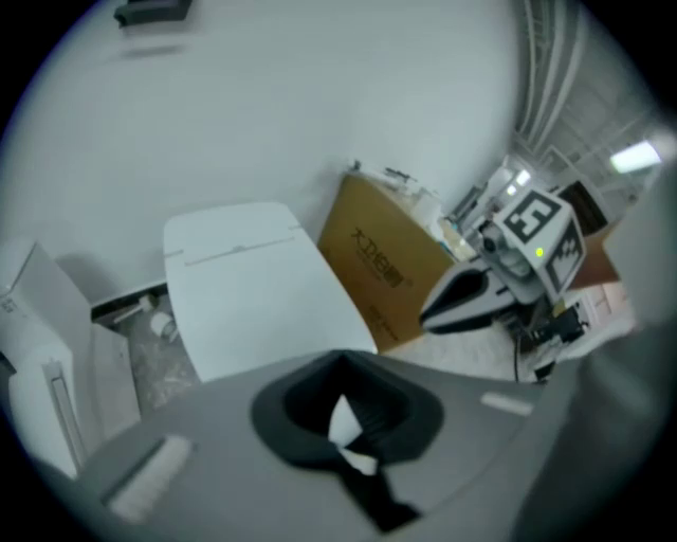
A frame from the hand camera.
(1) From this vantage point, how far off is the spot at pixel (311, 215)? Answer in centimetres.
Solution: Its depth is about 83.3 centimetres.
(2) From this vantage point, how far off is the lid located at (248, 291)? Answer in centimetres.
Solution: Its depth is about 31.8 centimetres.
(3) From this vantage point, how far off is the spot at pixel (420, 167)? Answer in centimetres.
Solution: Its depth is about 101.6 centimetres.
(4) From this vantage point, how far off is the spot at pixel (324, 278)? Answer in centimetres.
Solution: Its depth is about 43.0 centimetres.
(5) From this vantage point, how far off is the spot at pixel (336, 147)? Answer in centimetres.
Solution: Its depth is about 58.5 centimetres.
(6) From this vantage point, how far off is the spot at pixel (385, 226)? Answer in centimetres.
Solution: Its depth is about 64.1 centimetres.
